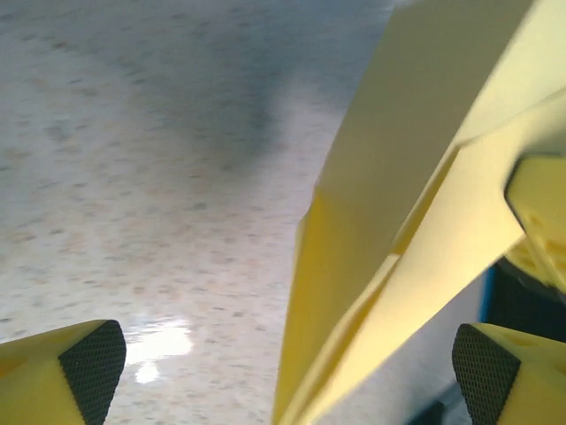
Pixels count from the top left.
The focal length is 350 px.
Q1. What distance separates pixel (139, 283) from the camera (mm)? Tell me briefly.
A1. In this image, the depth of pixel (139, 283) is roughly 167 millimeters.

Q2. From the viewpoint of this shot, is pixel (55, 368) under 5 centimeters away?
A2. Nope

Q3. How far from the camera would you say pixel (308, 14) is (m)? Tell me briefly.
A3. Pixel (308, 14) lies at roughly 0.222 meters from the camera.

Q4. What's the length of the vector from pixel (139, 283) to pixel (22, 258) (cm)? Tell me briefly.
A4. As the crow flies, pixel (139, 283) to pixel (22, 258) is 5.0 centimeters.

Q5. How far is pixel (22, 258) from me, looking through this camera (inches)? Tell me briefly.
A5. Pixel (22, 258) lies at roughly 5.2 inches from the camera.

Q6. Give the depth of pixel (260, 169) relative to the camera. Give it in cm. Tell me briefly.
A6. The estimated depth of pixel (260, 169) from the camera is 21.1 centimeters.

